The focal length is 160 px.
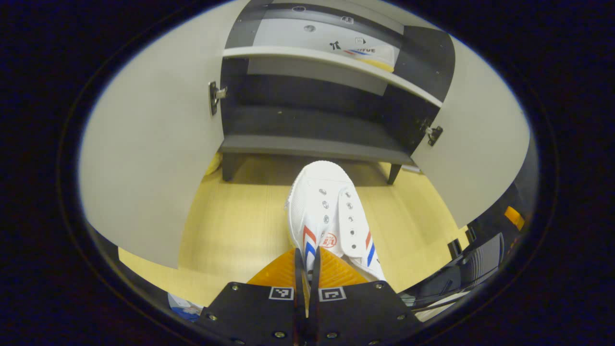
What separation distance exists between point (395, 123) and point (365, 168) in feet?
0.720

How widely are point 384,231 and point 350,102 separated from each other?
457 millimetres

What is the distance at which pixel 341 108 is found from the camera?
0.473 m

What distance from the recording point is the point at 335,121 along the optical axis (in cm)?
38.5

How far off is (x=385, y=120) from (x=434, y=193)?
0.356 metres

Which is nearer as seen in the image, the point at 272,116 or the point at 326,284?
the point at 326,284

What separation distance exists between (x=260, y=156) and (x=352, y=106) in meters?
0.365

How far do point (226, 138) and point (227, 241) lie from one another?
22.1cm

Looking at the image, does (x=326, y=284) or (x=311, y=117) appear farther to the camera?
(x=311, y=117)

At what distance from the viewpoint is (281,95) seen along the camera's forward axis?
1.369 feet

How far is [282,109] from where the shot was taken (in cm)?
39.9

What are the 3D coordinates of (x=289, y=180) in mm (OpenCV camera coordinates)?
(-41, 17, 357)

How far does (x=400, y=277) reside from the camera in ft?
0.659

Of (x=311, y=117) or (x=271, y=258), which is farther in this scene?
(x=311, y=117)

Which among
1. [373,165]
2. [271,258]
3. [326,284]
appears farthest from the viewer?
[373,165]

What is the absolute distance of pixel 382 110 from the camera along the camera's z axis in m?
0.486

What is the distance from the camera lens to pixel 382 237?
0.275 metres

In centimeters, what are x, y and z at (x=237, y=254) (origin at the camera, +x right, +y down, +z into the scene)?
(-12.1, 15.8, 21.2)

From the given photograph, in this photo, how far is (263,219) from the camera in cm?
27.3

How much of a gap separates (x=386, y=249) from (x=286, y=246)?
204 mm

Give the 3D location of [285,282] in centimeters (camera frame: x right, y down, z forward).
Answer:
(-1.4, 7.4, 7.1)

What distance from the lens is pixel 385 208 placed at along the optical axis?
0.336 metres

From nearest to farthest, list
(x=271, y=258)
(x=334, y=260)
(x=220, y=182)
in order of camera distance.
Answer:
(x=334, y=260) < (x=271, y=258) < (x=220, y=182)
